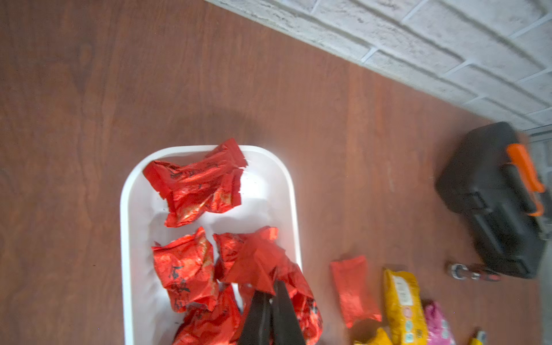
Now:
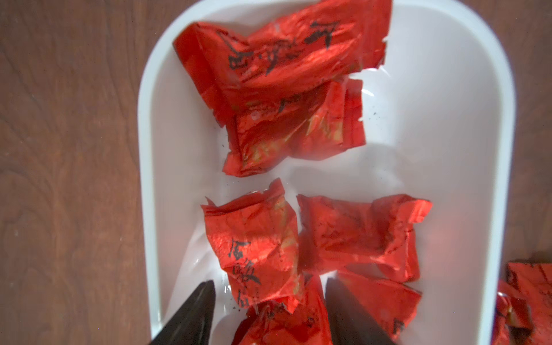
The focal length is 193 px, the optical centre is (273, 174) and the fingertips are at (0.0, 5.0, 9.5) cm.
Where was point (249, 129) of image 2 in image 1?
[181, 198]
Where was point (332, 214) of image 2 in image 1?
[231, 242]
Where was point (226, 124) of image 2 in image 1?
[166, 197]
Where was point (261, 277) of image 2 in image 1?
[190, 287]
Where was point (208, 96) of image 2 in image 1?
[157, 186]
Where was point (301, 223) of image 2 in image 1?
[215, 250]
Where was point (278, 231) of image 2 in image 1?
[201, 257]
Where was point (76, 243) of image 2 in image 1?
out of view
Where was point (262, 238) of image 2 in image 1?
[191, 262]
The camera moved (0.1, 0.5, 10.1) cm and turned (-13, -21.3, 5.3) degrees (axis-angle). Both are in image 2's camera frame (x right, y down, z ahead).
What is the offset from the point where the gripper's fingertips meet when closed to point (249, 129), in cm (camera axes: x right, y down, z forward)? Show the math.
Same point in image 1: (181, 198)
Lens distortion: small, but non-square pixels can throw off triangulation
Depth ~ 13.1 cm
Right of the camera ~ -1.6 cm
Down from the camera ~ -2.9 cm
From the fingertips = (right, down, depth) - fingertips = (-1.6, -2.9, 13.1) - (0.0, 5.0, 9.5) = (-1.6, -7.9, 3.6) cm
Between the fingers? no
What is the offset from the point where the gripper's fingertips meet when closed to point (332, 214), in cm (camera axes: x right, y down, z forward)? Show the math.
Same point in image 1: (231, 242)
Lens distortion: small
Without the rotation = (231, 242) rotated by (13, 21.3, -5.3) degrees = (308, 195)
Parallax in x = 308 - 332 = -24 px
Pixels from centre = 308 - 273 = 35 px
Depth = (focal length * move right - pixels from centre * move ahead) / parallax = (193 * 0.1 - 35 * 10.1) / (-24) = (19.3 - 353.5) / (-24) = -334.2 / (-24) = 13.9 cm
Right of the camera ~ 4.3 cm
Down from the camera ~ 2.7 cm
From the fingertips = (right, down, depth) - fingertips = (4.3, 2.7, 13.9) - (0.0, 5.0, 9.5) = (4.3, -2.3, 4.4) cm
Between the fingers? no
